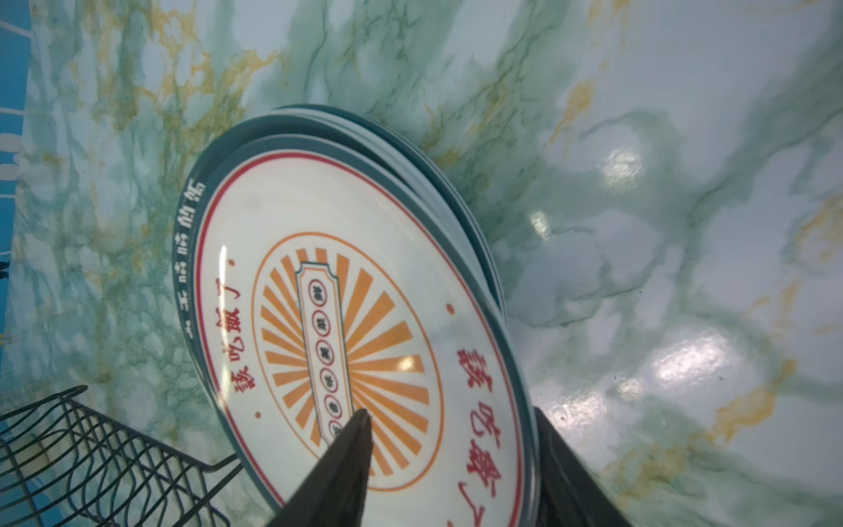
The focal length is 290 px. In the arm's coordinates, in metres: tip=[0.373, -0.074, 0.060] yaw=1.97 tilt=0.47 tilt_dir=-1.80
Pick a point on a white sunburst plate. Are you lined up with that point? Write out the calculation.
White sunburst plate: pixel (338, 312)
Where the gripper would land: (448, 411)
Error right in the picture ≈ -0.052 m
Error up in the picture ≈ 0.023 m
Picture right, in the arm's axes = (cos(yaw), sin(yaw)) = (cos(1.97), sin(1.97)) = (-0.389, 0.921)
Picture up, in the arm's axes = (-sin(yaw), cos(yaw)) = (-0.921, -0.389)
Move = error right × picture right + error up × picture up = -0.052 × (-0.389, 0.921) + 0.023 × (-0.921, -0.389) = (-0.001, -0.057) m
Target = tip + move = (0.373, -0.074) + (-0.001, -0.057) = (0.372, -0.131) m
Length of the move = √((-0.001)² + (-0.057)²) = 0.057 m
Lined up (within 0.02 m)? 0.057 ≥ 0.02, so no
